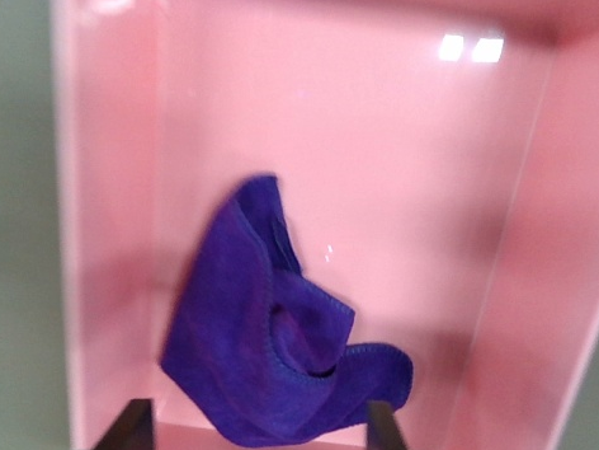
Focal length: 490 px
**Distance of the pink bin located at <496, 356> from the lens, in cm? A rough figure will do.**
30 cm

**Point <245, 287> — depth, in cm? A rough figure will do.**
30 cm

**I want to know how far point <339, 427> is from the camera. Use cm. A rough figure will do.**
33 cm

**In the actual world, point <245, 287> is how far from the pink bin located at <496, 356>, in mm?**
162 mm

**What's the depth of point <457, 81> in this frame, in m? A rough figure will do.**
0.28 m

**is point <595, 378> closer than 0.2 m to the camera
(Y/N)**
N

